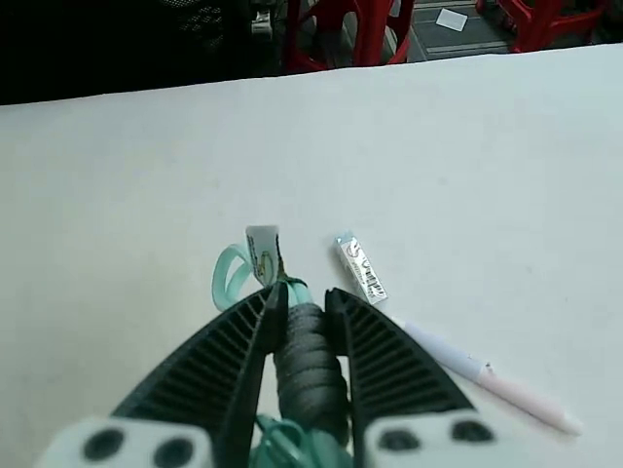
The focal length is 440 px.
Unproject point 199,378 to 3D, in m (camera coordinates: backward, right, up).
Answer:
(-0.093, -0.026, -0.030)

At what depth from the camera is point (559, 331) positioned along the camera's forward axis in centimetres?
29.9

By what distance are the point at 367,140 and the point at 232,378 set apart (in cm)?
26.0

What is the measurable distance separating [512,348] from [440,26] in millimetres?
1279

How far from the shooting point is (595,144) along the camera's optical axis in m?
0.348

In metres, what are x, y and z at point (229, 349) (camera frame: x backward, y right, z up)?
(-0.103, -0.022, -0.027)

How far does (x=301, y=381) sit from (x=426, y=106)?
0.281 metres

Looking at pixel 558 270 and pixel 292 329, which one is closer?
pixel 292 329

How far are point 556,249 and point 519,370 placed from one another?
0.303 feet

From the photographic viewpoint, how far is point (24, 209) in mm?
293

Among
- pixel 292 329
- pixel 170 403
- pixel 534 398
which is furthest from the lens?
pixel 534 398

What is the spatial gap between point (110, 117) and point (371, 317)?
281mm

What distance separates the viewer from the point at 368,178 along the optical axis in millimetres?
320

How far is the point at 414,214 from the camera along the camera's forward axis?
31.5 cm

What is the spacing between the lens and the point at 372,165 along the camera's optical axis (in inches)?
12.74

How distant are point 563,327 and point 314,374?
0.252 meters

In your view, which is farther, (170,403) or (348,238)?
(348,238)

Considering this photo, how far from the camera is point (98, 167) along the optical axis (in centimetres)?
30.6

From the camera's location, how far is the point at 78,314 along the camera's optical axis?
0.275m

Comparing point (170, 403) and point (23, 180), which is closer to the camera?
point (170, 403)

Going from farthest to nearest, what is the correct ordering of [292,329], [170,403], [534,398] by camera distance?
[534,398] > [292,329] > [170,403]

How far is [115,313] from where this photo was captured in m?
0.277

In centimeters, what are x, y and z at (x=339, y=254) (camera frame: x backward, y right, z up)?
(-30.1, 1.2, -1.4)
